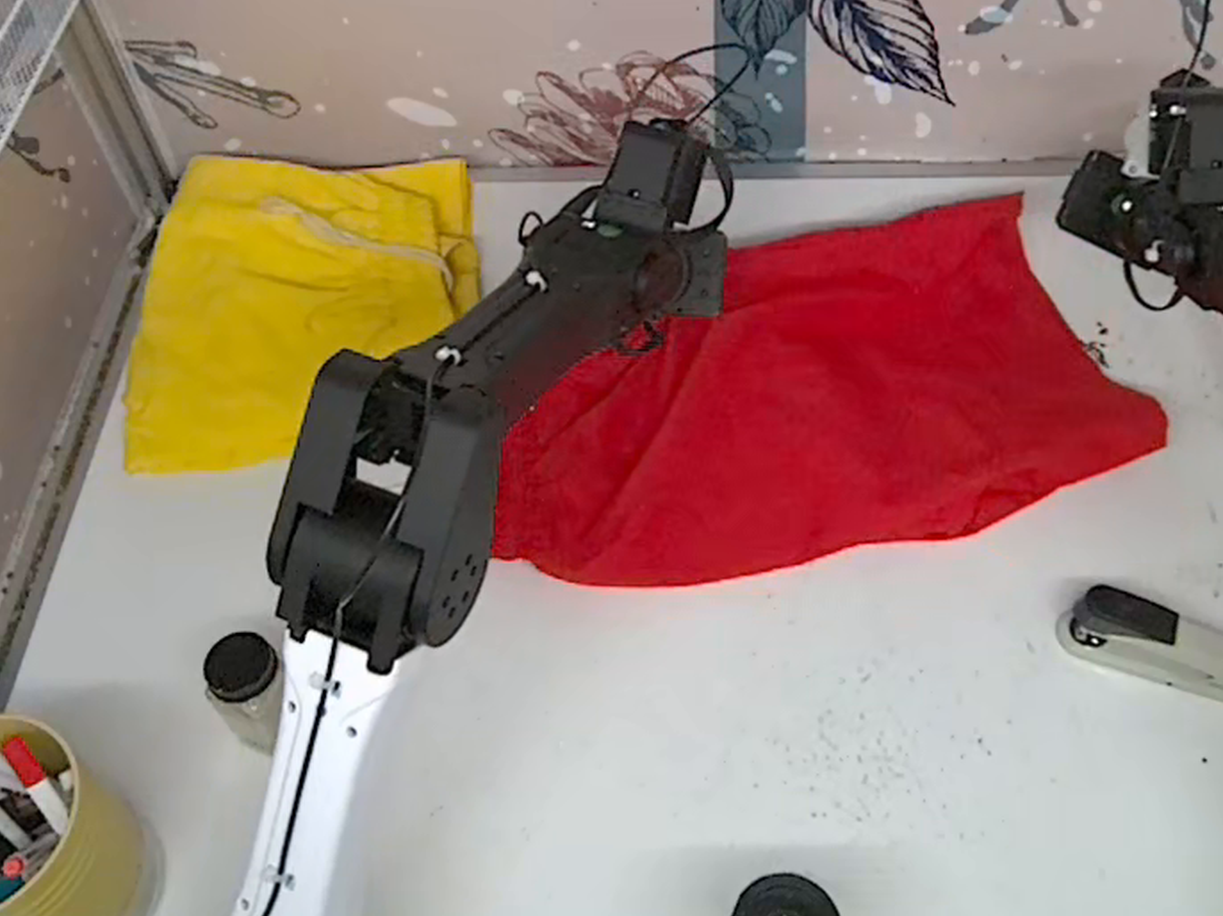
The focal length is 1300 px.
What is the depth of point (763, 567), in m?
0.964
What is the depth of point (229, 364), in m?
1.076
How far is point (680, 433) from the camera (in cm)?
100.0
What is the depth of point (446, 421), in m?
0.616
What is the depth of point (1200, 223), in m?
0.826
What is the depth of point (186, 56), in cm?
119.2
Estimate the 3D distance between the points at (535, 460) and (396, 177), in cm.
36.1
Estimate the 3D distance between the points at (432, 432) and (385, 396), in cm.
3.4
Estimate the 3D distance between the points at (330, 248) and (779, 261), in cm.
39.4
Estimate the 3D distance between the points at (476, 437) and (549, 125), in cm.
68.6
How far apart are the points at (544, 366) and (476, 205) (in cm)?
54.1
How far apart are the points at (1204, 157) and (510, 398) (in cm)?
50.1
